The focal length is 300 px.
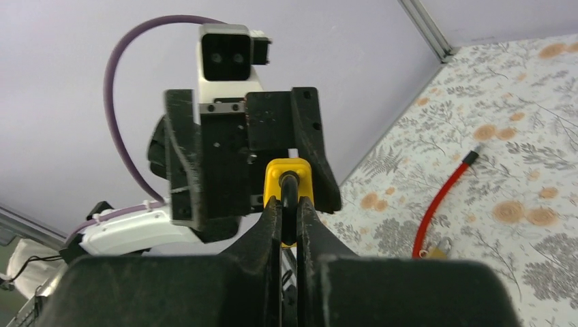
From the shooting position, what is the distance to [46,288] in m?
0.69

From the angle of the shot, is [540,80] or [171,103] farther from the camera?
[540,80]

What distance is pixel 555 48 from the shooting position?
0.55 m

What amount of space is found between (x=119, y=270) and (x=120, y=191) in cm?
79.0

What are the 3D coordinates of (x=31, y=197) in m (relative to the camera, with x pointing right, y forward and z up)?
(-0.589, 0.660, -0.069)

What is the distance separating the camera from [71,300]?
0.104 feet

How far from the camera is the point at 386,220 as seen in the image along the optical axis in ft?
1.97

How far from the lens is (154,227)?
15.08 inches

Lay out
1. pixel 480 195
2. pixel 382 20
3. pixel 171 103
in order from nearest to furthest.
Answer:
pixel 171 103 → pixel 480 195 → pixel 382 20

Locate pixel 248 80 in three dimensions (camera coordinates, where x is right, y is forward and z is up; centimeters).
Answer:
(-3.9, 26.5, 7.8)

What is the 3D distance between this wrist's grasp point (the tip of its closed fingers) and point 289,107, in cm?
12.2

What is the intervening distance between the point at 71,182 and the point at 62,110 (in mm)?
166

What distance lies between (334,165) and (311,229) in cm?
77.8

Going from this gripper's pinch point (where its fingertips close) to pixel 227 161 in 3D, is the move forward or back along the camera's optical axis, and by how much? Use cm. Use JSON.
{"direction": "forward", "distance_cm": 8.5}

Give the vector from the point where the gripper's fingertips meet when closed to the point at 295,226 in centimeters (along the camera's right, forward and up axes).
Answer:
(0.2, -4.8, -0.2)

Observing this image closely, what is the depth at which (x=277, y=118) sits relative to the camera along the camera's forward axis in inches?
9.67

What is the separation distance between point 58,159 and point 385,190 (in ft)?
2.41

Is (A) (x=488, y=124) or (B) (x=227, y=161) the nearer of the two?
(B) (x=227, y=161)

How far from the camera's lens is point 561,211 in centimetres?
38.7

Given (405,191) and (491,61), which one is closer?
(405,191)

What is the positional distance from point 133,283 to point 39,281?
36.86 inches

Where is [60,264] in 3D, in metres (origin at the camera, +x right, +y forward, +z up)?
(-0.552, 0.695, -0.234)

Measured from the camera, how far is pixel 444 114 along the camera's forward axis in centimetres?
66.7

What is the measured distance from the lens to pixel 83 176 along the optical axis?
0.68 meters

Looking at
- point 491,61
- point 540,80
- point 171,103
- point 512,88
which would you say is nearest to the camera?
point 171,103

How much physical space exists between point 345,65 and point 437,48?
0.29m

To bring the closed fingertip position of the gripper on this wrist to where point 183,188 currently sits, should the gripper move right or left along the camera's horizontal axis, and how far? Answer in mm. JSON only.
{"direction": "left", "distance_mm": 78}
